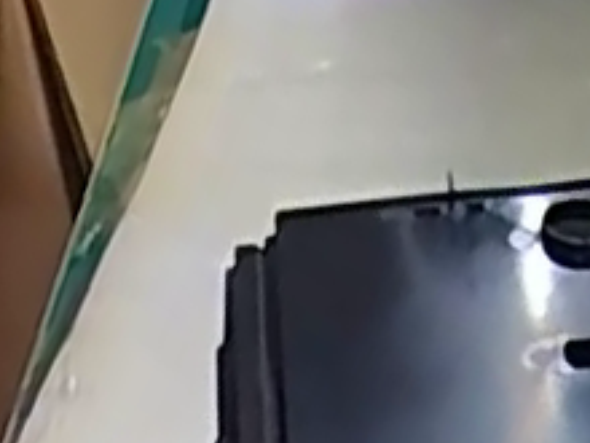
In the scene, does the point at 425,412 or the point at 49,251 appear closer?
the point at 425,412

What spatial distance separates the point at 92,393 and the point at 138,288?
2.68 inches

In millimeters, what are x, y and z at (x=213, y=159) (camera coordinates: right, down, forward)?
(-37, -28, 749)

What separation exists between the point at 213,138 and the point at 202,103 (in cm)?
2.5

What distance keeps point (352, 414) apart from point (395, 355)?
0.026 m

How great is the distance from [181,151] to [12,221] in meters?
0.092

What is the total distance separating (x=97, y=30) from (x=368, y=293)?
2.223ft

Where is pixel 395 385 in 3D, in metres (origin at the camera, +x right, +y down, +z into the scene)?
(0.025, 0.041, 0.404)

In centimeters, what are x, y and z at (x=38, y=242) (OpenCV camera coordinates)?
(-12.1, 1.1, 78.5)

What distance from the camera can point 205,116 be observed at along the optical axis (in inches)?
30.19

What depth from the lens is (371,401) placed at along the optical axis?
15.67 inches

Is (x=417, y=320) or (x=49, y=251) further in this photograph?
(x=49, y=251)

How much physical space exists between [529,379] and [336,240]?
0.252ft

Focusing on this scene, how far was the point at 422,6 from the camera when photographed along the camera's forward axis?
33.35 inches

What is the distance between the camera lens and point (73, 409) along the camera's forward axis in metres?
0.604

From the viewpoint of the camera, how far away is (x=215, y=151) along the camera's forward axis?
750 millimetres

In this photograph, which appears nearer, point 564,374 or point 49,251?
point 564,374

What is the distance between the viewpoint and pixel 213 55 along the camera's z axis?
799 millimetres

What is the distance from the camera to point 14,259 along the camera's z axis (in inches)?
31.08

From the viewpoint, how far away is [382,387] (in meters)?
0.403

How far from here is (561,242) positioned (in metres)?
0.434
